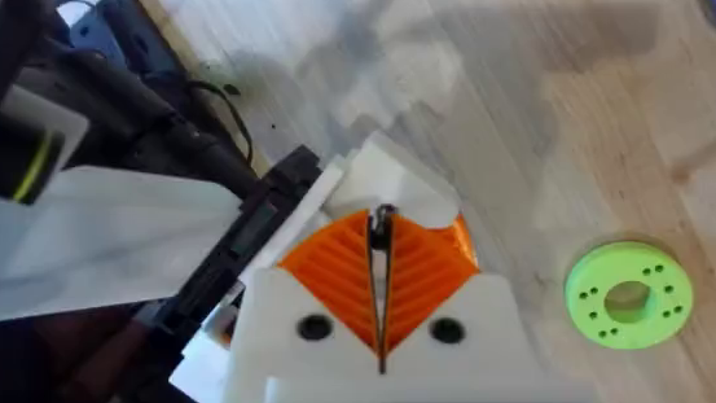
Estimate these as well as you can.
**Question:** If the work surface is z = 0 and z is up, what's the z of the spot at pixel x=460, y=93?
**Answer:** Its height is 0cm.

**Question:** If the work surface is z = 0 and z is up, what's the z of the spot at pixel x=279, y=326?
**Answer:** Its height is 30cm.

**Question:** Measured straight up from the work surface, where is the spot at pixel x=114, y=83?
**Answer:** It's 18cm up.

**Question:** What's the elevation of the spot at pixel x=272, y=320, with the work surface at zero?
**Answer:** Its height is 30cm.

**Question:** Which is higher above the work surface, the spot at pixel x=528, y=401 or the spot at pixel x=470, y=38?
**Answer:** It's the spot at pixel x=528, y=401.

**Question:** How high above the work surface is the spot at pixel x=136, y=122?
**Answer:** It's 18cm up.

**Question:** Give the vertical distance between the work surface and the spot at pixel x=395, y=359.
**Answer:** It's 30cm up.

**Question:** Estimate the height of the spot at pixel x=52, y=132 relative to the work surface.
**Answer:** It's 28cm up.

